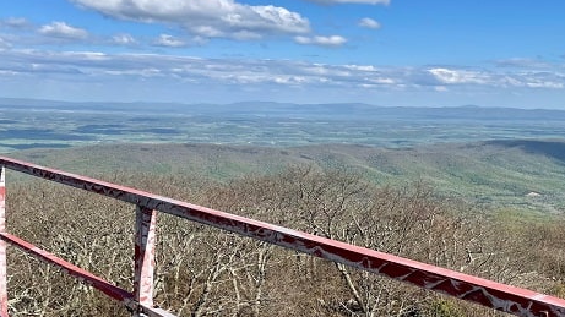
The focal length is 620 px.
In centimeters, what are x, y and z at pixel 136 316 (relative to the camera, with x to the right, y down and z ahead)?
(-65, 71, 275)

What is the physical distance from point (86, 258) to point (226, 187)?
19152mm

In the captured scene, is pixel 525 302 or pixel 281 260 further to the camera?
pixel 281 260

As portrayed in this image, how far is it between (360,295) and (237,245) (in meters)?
4.70

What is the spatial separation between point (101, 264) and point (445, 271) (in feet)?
64.0

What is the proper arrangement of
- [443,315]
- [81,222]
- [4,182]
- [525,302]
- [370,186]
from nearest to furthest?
[525,302] < [4,182] < [443,315] < [81,222] < [370,186]

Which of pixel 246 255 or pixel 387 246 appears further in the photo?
pixel 387 246

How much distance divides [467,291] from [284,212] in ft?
87.2

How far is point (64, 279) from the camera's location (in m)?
19.7

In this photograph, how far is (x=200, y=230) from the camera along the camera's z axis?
21.4m

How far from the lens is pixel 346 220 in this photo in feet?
90.3

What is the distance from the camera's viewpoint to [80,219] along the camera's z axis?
74.5ft

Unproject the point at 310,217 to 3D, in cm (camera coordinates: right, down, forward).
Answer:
(127, 265, 2760)

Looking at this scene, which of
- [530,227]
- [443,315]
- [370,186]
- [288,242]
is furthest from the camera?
[530,227]

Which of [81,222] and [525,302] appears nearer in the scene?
[525,302]

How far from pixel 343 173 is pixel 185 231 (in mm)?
18819

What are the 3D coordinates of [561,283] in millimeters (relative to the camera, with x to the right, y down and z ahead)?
(12764, 5702, 27495)

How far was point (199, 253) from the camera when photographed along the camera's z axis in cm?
2024

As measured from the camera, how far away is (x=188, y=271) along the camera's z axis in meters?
20.3

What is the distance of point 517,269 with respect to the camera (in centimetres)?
2347

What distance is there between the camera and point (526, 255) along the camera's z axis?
30.1 m

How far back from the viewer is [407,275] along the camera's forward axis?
167cm

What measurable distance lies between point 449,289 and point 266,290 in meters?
19.0
